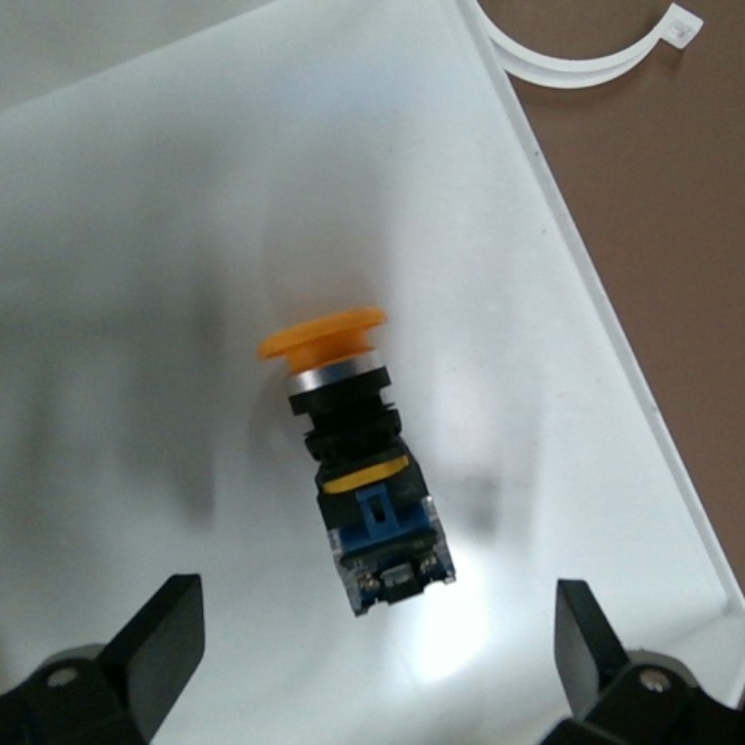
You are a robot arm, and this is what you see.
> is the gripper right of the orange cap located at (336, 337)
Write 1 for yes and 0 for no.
1
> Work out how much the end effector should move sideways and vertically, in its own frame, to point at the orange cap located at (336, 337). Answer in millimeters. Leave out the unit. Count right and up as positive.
-15, 69
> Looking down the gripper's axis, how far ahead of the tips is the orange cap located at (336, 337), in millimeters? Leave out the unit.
18
